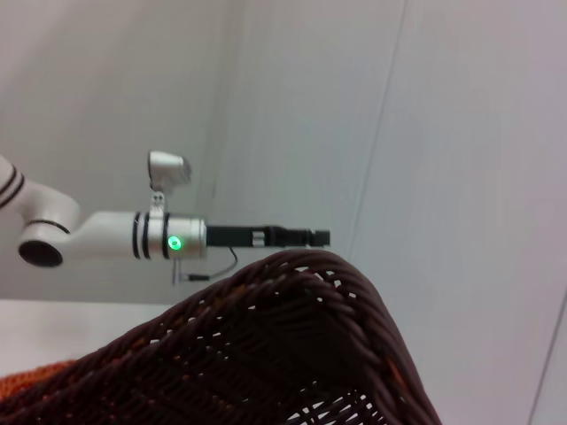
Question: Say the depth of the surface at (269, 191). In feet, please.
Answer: 3.7

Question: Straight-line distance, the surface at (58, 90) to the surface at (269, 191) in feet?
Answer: 2.0

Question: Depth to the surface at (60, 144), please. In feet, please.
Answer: 4.3

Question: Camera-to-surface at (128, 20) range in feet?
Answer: 4.3

